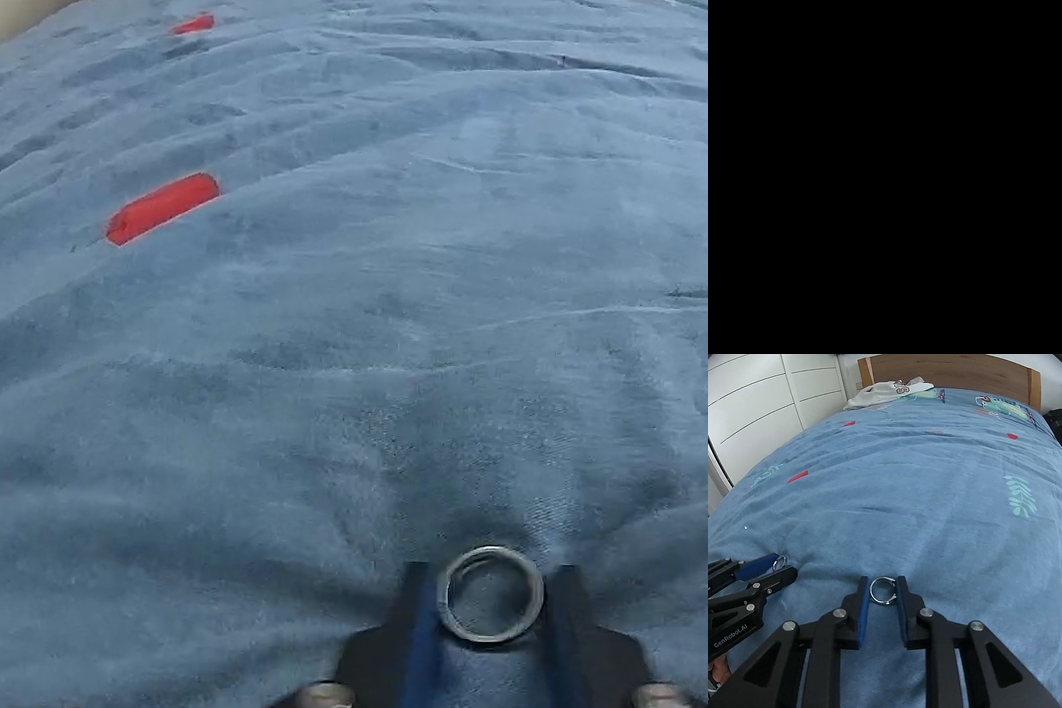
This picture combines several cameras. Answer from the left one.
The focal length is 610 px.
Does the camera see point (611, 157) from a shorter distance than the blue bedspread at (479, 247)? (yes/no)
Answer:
No
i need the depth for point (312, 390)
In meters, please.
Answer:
0.143 m
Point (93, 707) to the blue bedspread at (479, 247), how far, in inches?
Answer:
6.3 in
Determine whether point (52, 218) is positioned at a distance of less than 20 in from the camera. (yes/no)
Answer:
Yes
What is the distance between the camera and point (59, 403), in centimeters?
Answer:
14.7 cm
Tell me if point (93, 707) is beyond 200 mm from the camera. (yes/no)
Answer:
No
